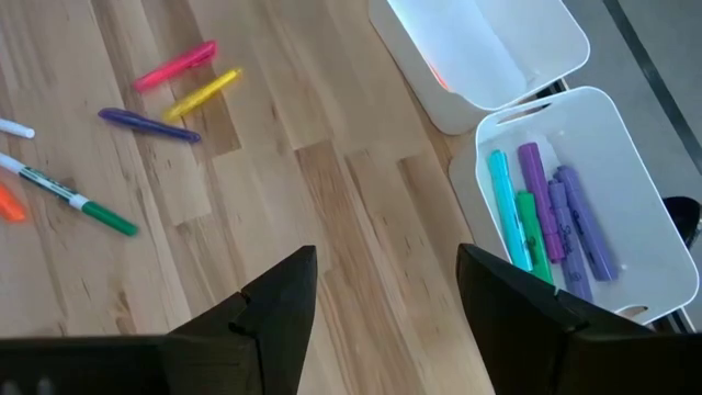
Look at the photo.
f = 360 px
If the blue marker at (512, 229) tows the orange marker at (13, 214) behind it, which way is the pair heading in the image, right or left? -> Right
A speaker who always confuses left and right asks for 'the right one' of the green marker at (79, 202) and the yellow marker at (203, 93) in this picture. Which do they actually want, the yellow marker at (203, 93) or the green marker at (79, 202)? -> The green marker
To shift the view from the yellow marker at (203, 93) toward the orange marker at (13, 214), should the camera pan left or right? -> Left
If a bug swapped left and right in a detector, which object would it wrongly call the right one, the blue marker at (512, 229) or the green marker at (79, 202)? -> The green marker
